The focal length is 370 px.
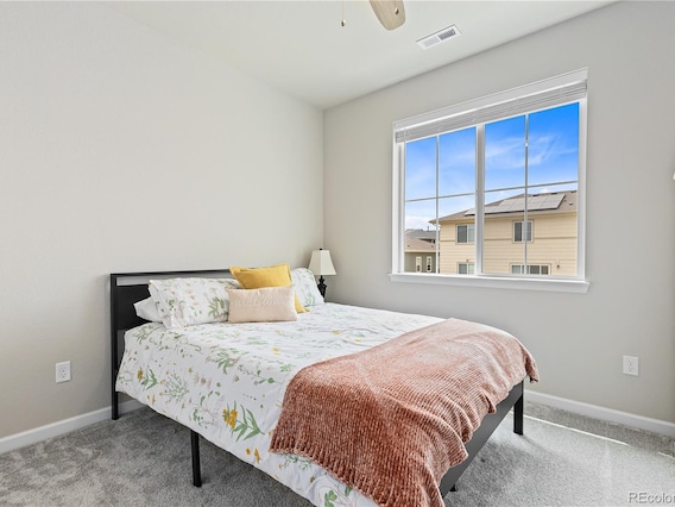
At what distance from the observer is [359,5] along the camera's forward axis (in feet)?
7.59

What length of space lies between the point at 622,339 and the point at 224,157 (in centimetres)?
311

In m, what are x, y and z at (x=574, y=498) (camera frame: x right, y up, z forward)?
(1.04, -1.08, 1.67)

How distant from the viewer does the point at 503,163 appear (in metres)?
2.95

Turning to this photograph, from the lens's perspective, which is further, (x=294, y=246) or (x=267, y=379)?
(x=294, y=246)

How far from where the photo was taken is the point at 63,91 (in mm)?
2176

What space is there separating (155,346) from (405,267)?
2.24 meters

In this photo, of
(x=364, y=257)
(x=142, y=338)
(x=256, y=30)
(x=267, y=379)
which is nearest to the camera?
(x=267, y=379)

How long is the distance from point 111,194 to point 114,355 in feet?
3.47

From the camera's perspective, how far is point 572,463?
193 centimetres

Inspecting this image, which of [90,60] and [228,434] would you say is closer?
[228,434]

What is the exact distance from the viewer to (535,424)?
2.37m

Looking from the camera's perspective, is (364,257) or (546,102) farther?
(364,257)

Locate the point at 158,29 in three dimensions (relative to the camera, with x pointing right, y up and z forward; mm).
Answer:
(-1272, 1586, 2574)

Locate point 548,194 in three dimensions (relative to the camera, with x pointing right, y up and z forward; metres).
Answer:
(1.53, 0.43, 2.76)

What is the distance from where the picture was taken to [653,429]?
2266 millimetres

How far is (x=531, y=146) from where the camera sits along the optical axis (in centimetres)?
283

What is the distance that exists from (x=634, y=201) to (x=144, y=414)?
3419 millimetres

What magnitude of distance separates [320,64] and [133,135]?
1563 millimetres

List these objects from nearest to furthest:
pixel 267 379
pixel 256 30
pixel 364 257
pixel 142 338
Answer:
pixel 267 379, pixel 142 338, pixel 256 30, pixel 364 257

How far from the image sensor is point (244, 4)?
231 cm

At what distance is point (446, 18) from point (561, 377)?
8.36 ft

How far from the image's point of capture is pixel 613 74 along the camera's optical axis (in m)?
2.39
